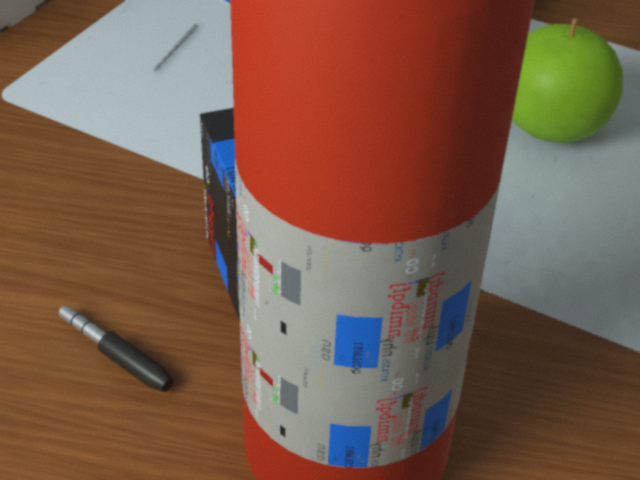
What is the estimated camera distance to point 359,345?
35.1 cm

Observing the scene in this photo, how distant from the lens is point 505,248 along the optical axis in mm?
546

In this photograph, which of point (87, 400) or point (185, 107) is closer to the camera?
point (87, 400)

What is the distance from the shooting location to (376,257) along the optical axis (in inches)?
12.73

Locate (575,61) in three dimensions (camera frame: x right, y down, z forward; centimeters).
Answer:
(13.7, -9.5, 56.9)

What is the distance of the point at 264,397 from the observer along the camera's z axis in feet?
1.295

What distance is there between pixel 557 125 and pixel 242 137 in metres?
0.299

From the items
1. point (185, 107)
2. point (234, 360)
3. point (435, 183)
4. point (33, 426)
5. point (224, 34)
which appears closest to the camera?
point (435, 183)

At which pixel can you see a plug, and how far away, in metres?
[121, 352], 0.474 metres

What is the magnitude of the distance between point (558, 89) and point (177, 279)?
226mm

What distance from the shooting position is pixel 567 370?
0.488 meters

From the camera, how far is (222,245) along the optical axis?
1.656 feet

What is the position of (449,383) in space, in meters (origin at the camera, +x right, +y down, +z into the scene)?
(0.047, 0.052, 0.389)

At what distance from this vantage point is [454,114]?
0.959ft

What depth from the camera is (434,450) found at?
0.414 m

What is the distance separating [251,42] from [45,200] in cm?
29.9

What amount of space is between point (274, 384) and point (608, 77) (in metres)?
0.292

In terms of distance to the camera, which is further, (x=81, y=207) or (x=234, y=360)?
(x=81, y=207)
